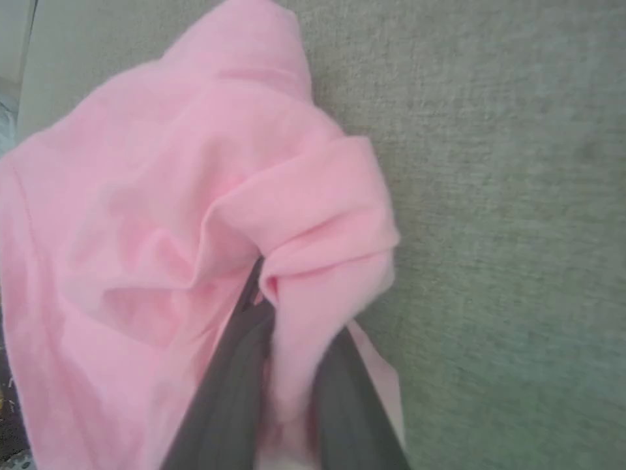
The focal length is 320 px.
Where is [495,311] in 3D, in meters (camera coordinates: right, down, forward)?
(0.048, 0.020, 0.091)

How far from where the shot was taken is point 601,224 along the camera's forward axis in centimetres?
7.5

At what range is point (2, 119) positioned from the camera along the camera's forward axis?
0.966m

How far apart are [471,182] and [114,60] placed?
0.801 ft

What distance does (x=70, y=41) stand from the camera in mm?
271

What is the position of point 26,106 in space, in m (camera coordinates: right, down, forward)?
(-0.352, -0.160, 0.346)

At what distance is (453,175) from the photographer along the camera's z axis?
0.095 meters

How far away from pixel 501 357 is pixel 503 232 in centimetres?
3.4

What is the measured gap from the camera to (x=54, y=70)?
11.45 inches

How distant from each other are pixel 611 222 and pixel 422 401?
0.211 feet

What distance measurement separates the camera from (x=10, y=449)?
5.189ft

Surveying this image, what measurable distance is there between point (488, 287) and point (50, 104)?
15.64 inches

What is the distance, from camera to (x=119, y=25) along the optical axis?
210 mm

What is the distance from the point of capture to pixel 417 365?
0.315 ft

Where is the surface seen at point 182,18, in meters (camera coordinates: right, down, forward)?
(-0.072, -0.120, 0.167)

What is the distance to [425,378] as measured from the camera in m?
0.097
